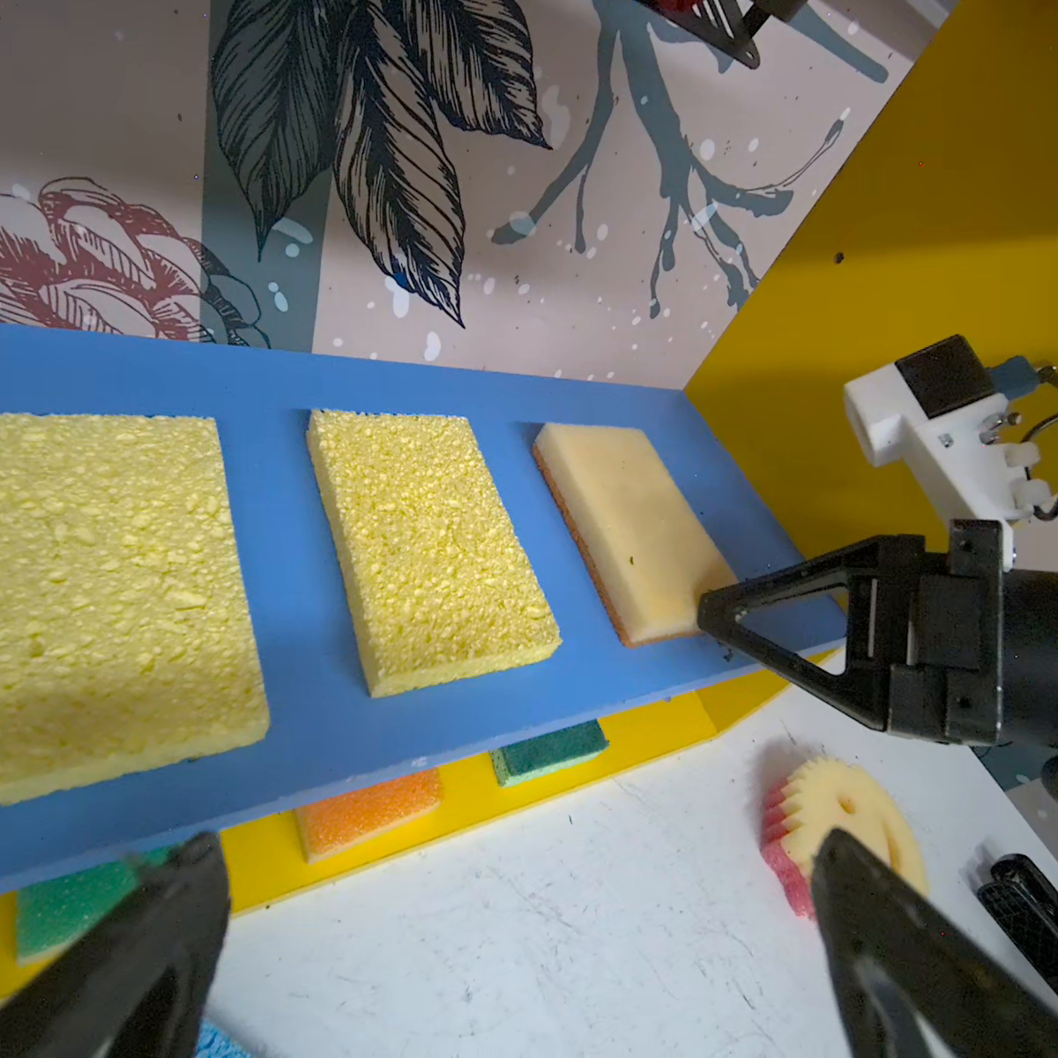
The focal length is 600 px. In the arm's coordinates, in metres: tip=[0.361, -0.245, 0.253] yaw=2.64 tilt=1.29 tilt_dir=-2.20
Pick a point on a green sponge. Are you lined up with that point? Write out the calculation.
Green sponge: pixel (534, 758)
Spot straight below the gripper: (365, 988)
Offset right in the image ≈ 0.104 m
Offset up in the image ≈ 0.124 m
Image right, in the arm's axes = (cos(yaw), sin(yaw)) = (cos(2.64), sin(2.64)) = (-0.877, 0.481)
Image up, in the arm's axes = (-sin(yaw), cos(yaw)) = (-0.481, -0.877)
Move = offset right · image right + offset up · image up = 0.104 · (-0.877, 0.481) + 0.124 · (-0.481, -0.877) = (-0.151, -0.059) m
Target = tip + move = (0.361, -0.245) + (-0.151, -0.059) = (0.210, -0.304) m
Length of the move = √((-0.151)² + (-0.059)²) = 0.162 m
Lined up (within 0.02 m)? 0.162 ≥ 0.02, so no
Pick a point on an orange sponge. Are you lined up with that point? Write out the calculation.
Orange sponge: pixel (353, 817)
Spot straight below the gripper: (365, 988)
Offset right in the image ≈ 0.007 m (as if seen from straight overhead; perspective puts the point's pixel left of the landing spot)
Offset up in the image ≈ 0.081 m
Image right, in the arm's axes = (cos(yaw), sin(yaw)) = (cos(2.64), sin(2.64)) = (-0.877, 0.481)
Image up, in the arm's axes = (-sin(yaw), cos(yaw)) = (-0.481, -0.877)
Move = offset right · image right + offset up · image up = 0.007 · (-0.877, 0.481) + 0.081 · (-0.481, -0.877) = (-0.045, -0.068) m
Target = tip + move = (0.361, -0.245) + (-0.045, -0.068) = (0.316, -0.313) m
Length of the move = √((-0.045)² + (-0.068)²) = 0.082 m
Lined up (within 0.02 m)? 0.082 ≥ 0.02, so no
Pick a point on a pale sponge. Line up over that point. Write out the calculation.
Pale sponge: pixel (93, 666)
Spot straight below the gripper: (365, 988)
Offset right in the image ≈ -0.089 m
Offset up in the image ≈ 0.061 m
Image right, in the arm's axes = (cos(yaw), sin(yaw)) = (cos(2.64), sin(2.64)) = (-0.877, 0.481)
Image up, in the arm's axes = (-sin(yaw), cos(yaw)) = (-0.481, -0.877)
Move = offset right · image right + offset up · image up = -0.089 · (-0.877, 0.481) + 0.061 · (-0.481, -0.877) = (0.049, -0.096) m
Target = tip + move = (0.361, -0.245) + (0.049, -0.096) = (0.410, -0.341) m
Length of the move = √(0.049² + (-0.096)²) = 0.108 m
Lined up to begin with (within 0.02 m)? 0.108 ≥ 0.02, so no
